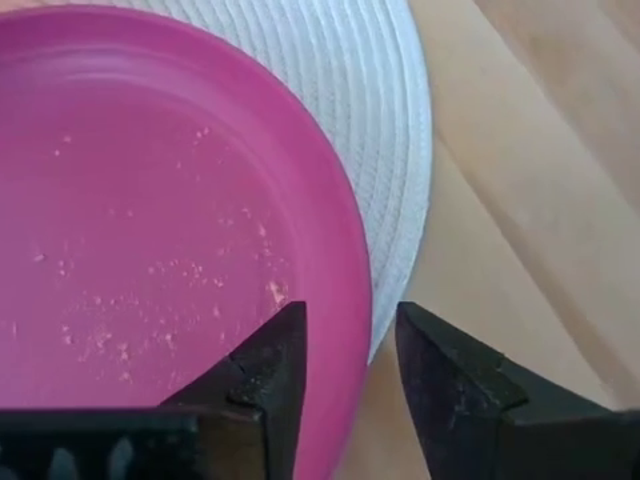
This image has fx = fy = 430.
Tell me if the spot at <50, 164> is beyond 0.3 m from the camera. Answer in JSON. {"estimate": false}
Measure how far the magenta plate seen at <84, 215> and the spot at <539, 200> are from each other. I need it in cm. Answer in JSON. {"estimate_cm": 16.0}
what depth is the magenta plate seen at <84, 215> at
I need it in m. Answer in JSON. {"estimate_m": 0.145}
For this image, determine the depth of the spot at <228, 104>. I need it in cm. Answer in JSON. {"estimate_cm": 14.8}
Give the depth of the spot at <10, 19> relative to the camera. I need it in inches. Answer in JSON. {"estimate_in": 5.6}
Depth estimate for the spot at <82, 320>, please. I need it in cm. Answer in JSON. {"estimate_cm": 13.8}
